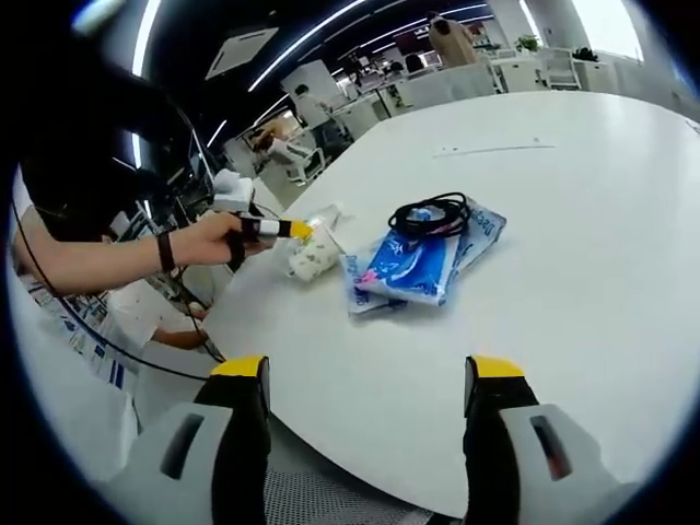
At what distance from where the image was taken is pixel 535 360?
0.459 ft

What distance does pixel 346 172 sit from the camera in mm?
688

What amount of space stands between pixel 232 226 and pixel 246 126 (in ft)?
17.384

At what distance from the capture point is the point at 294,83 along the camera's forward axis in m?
3.832

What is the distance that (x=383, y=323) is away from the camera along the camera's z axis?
25.2cm

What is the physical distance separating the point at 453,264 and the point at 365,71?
389.1 cm

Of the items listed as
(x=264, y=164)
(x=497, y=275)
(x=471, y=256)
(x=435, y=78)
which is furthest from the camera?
(x=264, y=164)

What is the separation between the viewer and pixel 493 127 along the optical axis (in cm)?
45.9

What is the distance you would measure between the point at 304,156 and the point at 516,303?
104.02 inches

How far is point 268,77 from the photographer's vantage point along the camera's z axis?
3.622m

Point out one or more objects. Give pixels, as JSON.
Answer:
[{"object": "coiled black cable", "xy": [432, 213]}]

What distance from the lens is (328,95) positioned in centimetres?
405.7

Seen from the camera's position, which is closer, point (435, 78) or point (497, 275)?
point (497, 275)

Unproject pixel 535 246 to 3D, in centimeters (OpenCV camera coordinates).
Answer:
(19.9, -1.1, 21.1)

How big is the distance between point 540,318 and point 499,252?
0.098m

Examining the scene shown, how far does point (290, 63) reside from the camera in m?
3.557

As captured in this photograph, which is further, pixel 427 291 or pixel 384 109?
pixel 384 109

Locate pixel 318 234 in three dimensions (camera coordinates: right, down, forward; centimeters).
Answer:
(-6.5, -3.2, 34.5)
